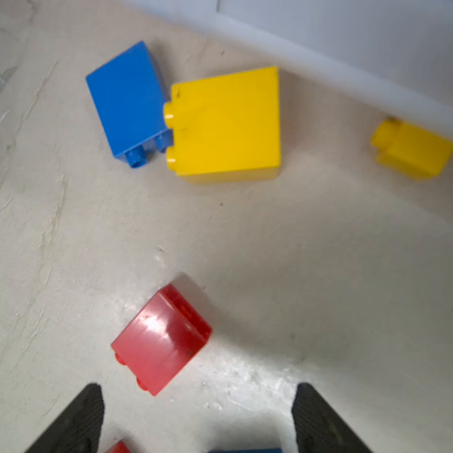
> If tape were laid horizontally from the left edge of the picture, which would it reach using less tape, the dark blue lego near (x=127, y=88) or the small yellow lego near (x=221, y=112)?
the dark blue lego
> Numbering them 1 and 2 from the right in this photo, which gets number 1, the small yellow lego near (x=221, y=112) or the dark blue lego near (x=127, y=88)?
the small yellow lego
